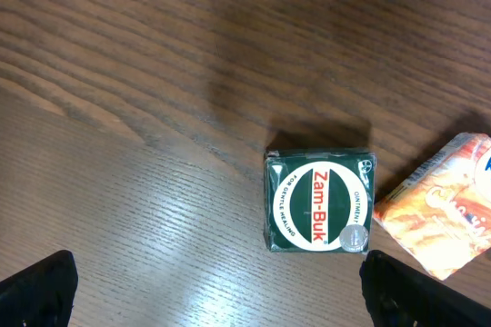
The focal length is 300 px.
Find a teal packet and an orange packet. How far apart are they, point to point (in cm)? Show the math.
Teal packet: at (319, 180), depth ≈ 17.3 cm
Orange packet: at (441, 213), depth ≈ 16.6 cm
Gap in the image plane ≈ 7.0 cm
Depth gap = 17.3 - 16.6 = 0.7 cm
Total distance = √(gap in the image plane² + depth gap²) = √(7.0² + 0.7²) = 7.0 cm
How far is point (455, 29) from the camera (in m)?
0.17
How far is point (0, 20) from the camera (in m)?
0.20
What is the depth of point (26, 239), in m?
0.23
